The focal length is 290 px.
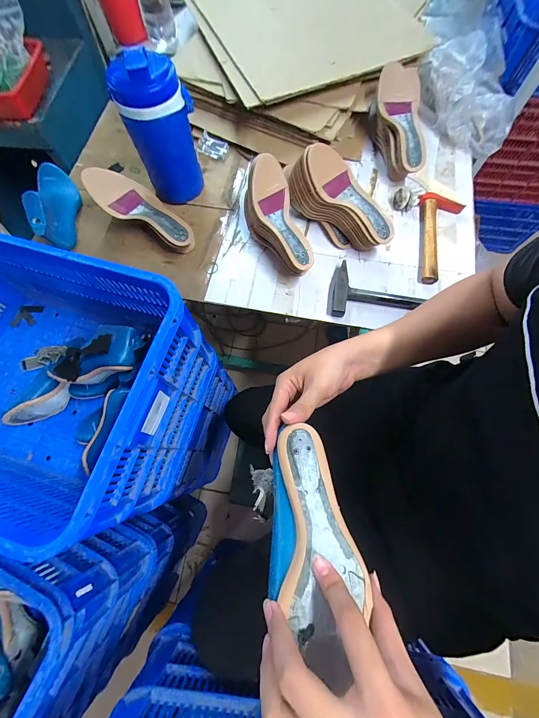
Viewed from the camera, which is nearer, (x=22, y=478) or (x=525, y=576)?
(x=525, y=576)

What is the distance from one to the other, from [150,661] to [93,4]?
1.662 meters

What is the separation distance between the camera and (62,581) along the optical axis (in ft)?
1.494

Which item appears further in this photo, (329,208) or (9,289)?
(9,289)

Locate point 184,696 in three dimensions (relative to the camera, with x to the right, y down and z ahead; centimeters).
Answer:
(-12.5, 49.8, 42.2)

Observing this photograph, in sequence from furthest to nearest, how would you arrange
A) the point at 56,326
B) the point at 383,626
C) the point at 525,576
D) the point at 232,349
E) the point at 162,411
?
the point at 232,349
the point at 56,326
the point at 162,411
the point at 525,576
the point at 383,626

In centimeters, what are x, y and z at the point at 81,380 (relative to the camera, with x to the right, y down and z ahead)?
(-41.6, 4.7, 63.3)

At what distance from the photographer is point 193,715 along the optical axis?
40.8 cm

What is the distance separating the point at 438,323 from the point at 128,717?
686mm

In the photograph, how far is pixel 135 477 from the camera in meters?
0.508

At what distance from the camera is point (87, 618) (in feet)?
1.487

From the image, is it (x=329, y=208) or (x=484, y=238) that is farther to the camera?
(x=484, y=238)

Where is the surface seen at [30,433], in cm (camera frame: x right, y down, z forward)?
(-59.3, 18.6, 71.0)

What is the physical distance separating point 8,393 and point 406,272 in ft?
3.354

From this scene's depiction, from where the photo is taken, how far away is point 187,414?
68.6 centimetres

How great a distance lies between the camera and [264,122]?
723 mm

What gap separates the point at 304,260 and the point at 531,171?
4.207 ft

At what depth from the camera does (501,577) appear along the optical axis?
1.123ft

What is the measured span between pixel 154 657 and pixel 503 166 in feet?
6.038

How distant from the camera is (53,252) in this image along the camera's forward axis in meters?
0.495

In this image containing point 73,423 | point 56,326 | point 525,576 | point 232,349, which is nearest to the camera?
point 525,576

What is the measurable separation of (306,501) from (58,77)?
131.6cm

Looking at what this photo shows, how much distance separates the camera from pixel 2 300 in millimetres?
780
